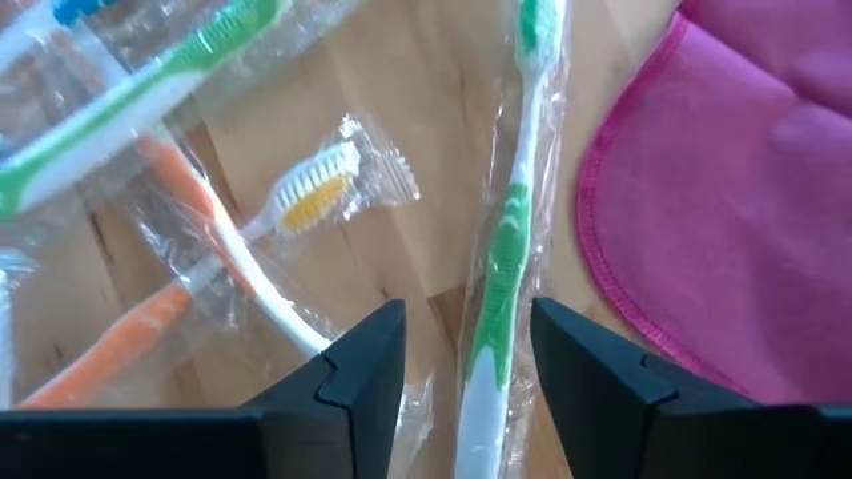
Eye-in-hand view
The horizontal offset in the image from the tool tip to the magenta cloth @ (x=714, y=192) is 7.9 centimeters right.
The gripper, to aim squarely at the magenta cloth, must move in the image up.
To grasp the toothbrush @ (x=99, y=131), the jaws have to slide left.
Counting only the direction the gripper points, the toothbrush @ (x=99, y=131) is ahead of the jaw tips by 2.3 centimeters.
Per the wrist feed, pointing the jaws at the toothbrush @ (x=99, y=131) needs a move up.
